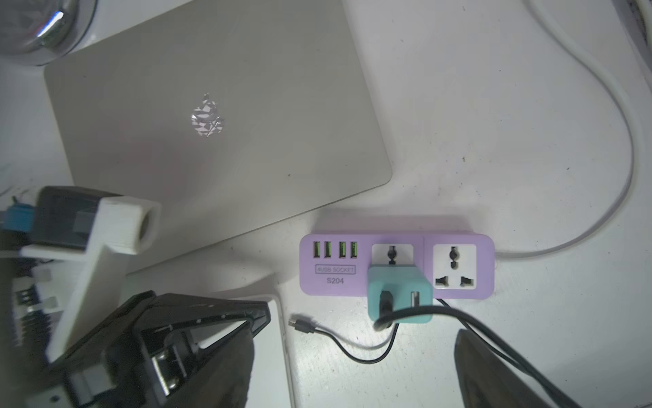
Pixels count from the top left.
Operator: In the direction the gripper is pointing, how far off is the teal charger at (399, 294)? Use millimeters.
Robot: 38
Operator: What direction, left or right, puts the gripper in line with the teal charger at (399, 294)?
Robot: right
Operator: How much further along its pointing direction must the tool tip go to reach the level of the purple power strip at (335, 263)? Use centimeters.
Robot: 8.2
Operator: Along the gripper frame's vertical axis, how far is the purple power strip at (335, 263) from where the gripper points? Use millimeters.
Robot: down by 29
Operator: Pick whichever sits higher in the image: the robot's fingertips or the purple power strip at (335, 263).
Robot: the purple power strip at (335, 263)
